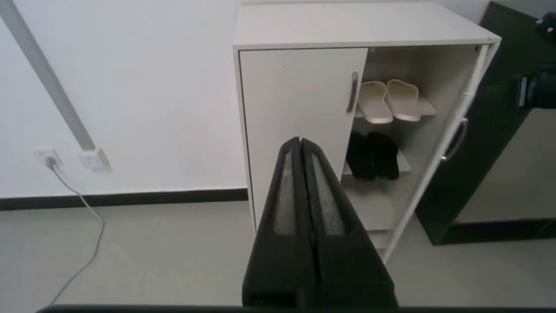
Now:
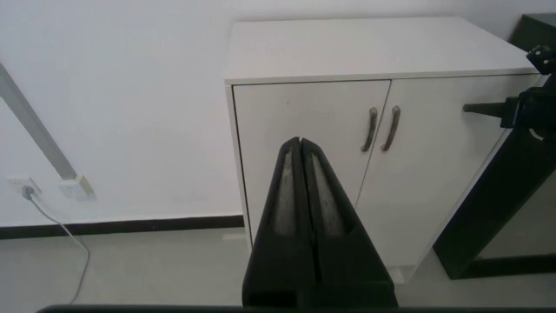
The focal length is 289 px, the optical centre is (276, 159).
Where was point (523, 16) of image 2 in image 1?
[490, 2]
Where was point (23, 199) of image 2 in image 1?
[47, 169]
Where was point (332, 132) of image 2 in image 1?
[321, 94]
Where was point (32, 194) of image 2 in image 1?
[54, 165]
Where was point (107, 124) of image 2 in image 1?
[125, 99]
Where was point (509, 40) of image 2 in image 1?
[479, 23]
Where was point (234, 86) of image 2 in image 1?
[240, 51]
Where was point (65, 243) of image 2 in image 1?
[83, 214]
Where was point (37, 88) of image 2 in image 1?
[67, 64]
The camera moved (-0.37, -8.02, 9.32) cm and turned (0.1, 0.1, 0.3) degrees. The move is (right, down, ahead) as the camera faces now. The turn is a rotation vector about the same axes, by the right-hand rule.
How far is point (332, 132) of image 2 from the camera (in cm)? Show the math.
Match in image 1: (321, 94)
Lens distortion: small
Corrected for the turn = (321, 94) rotated by (-0.1, -0.1, -0.3) degrees = (320, 94)
Disparity in y = 94 - 132 = -38 px
Pixels from centre = 94 - 159 = -65 px
Depth = (focal length · move down - pixels from centre · move ahead) / disparity = (289 · (-8.02) - (-65) · 9.32) / (-38) = (-2317.78 - (-605.8)) / (-38) = -1711.98 / (-38) = 45.1 cm
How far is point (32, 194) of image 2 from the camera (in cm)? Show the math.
Match in image 1: (54, 165)
Lens distortion: small
Corrected for the turn = (54, 165) rotated by (-0.1, -0.1, -0.3) degrees = (53, 167)
Disparity in y = 167 - 194 = -27 px
Pixels from centre = 167 - 159 = 8 px
Depth = (focal length · move down - pixels from centre · move ahead) / disparity = (289 · (-8.02) - 8 · 9.32) / (-27) = (-2317.78 - 74.56) / (-27) = -2392.34 / (-27) = 88.6 cm
